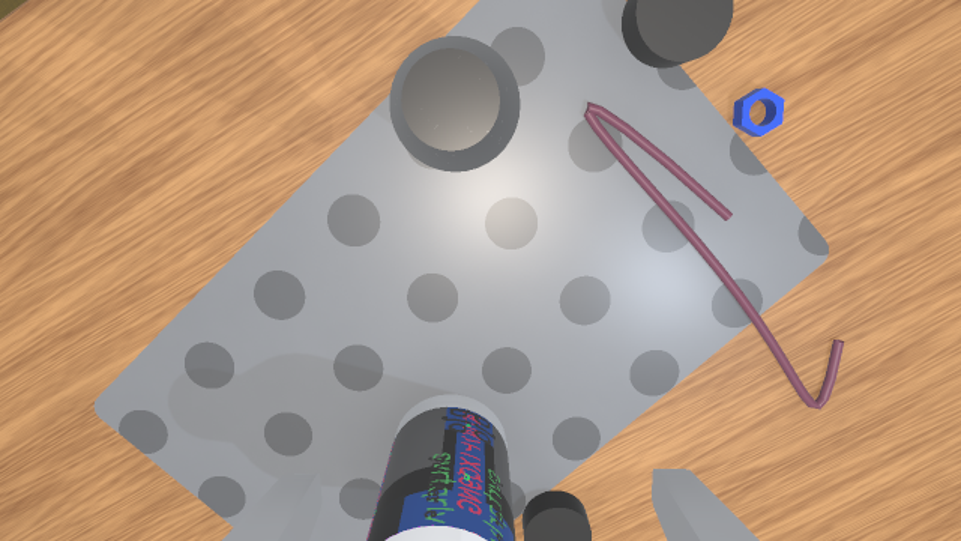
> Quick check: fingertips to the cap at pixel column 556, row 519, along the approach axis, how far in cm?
Around 17.1 centimeters forward.
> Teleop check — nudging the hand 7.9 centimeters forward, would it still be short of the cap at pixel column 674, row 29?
Yes
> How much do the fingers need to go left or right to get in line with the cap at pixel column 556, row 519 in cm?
Should be 4.0 centimeters to the right.
